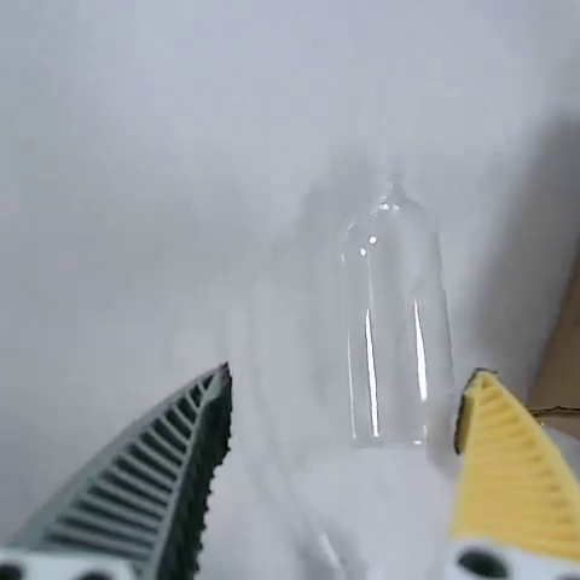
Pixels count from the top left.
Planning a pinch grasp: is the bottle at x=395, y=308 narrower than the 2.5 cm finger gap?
No.
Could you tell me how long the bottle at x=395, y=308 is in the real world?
~11.3 cm.
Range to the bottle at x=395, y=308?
~23.0 cm.
